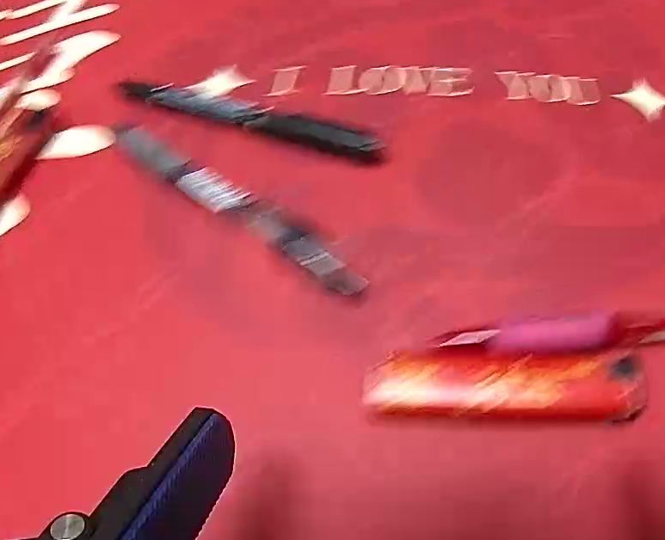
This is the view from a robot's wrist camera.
How far away does the spot at pixel (x=653, y=436) sit from the point where this was shot? I need it in inches.
Answer: 5.1 inches
Looking at this photo, what's the depth of the spot at pixel (x=174, y=136)? I need it in inches.
Answer: 8.5 inches
How far are the spot at pixel (x=653, y=436) and the spot at pixel (x=236, y=412) from each other? I need it in inches.
Answer: 4.9 inches
Camera-to-spot at pixel (x=530, y=103) range? I need it in inches.
Answer: 7.9 inches
Which is farther away in this picture, the spot at pixel (x=150, y=113) or the spot at pixel (x=236, y=412)?
Answer: The spot at pixel (x=150, y=113)
